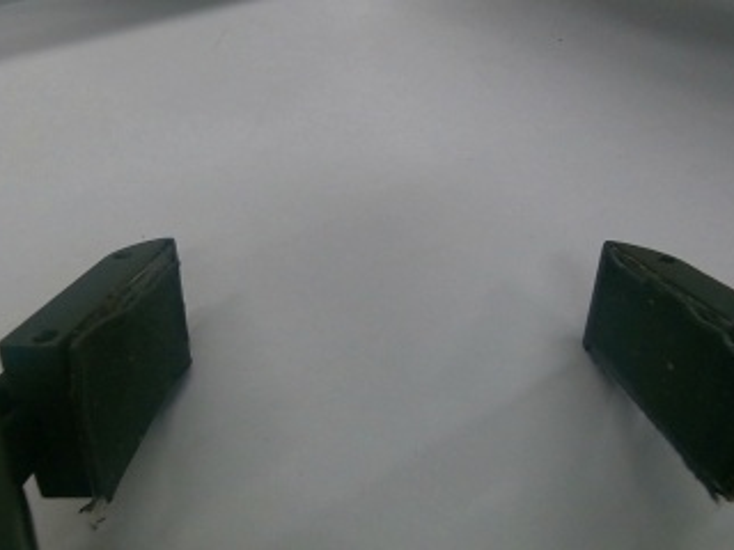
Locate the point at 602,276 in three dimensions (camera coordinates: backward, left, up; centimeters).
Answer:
(-8.6, -4.0, 0.0)

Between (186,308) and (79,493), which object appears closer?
(79,493)

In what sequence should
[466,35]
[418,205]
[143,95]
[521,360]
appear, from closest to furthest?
[521,360], [418,205], [143,95], [466,35]

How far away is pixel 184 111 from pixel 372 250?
0.241ft

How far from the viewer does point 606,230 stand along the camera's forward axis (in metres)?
0.125

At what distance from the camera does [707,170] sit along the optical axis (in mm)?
138

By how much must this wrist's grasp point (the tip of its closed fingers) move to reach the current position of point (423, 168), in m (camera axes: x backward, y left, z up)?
(-0.022, -0.008, 0.031)

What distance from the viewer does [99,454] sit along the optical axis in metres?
0.065

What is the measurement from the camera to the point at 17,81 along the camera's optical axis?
14.9 centimetres

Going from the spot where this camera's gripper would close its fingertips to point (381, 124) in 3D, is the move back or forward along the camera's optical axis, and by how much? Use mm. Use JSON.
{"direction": "forward", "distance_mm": 31}

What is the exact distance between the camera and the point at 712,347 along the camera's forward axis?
0.210 feet

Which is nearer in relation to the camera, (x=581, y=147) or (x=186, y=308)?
(x=186, y=308)

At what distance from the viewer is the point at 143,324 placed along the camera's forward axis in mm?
77

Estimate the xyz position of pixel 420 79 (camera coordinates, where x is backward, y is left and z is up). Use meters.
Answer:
(-0.155, -0.017, 0.061)

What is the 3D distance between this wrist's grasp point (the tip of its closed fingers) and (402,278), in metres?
0.003

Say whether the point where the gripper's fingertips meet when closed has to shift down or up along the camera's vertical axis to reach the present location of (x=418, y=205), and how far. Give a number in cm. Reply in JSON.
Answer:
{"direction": "up", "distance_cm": 2.0}

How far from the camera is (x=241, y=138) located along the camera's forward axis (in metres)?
0.138

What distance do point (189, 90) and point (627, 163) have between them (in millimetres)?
128

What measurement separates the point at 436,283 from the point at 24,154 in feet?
0.381

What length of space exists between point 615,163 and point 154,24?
155 millimetres

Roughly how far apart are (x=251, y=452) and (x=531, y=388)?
0.057 m

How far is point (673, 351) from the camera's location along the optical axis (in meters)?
0.071

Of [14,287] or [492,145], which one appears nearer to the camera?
[14,287]

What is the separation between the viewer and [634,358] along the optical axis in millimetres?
80

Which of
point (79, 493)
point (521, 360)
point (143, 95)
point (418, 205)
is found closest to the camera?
point (79, 493)

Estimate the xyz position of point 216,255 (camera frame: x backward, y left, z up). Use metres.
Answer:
(-0.116, 0.035, 0.005)

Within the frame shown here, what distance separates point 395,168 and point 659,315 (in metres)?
0.078
